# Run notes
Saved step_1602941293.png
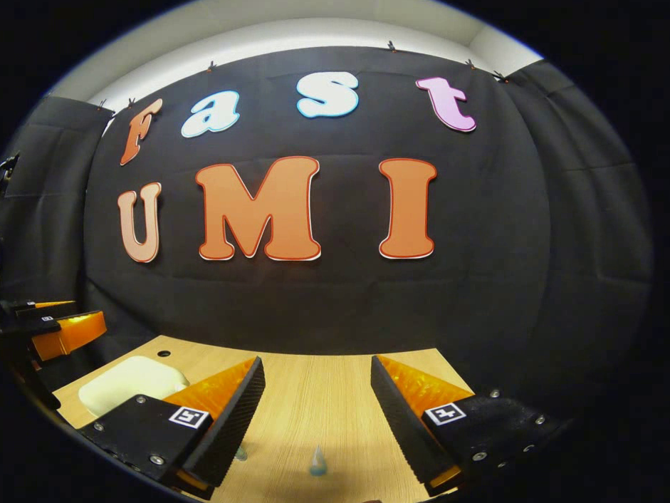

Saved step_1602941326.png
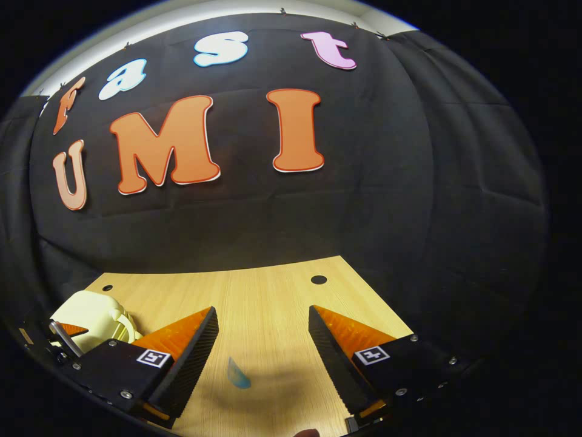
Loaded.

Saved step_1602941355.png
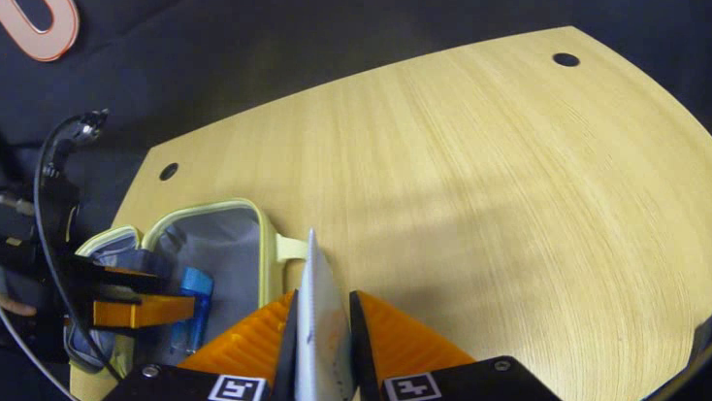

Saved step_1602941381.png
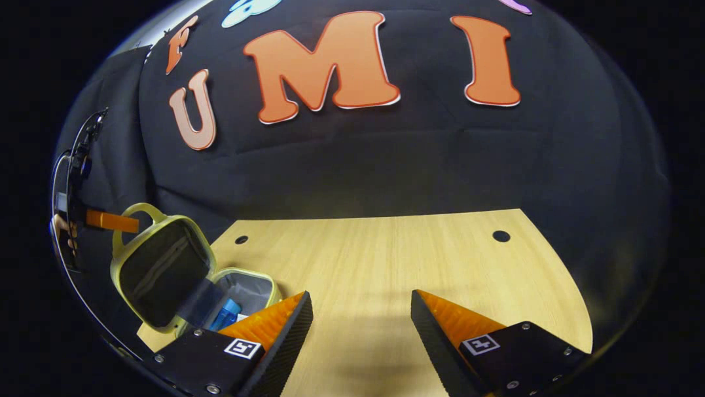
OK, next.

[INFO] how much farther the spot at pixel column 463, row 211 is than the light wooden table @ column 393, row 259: 10.2 cm.
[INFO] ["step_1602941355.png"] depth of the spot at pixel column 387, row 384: 7.3 cm.
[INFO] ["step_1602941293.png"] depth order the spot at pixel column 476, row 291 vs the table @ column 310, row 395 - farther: The spot at pixel column 476, row 291.
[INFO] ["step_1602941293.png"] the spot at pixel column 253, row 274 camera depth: 62.5 cm.
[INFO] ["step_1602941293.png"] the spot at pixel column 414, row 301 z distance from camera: 64.5 cm.
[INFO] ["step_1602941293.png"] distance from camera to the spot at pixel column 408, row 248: 61.3 cm.
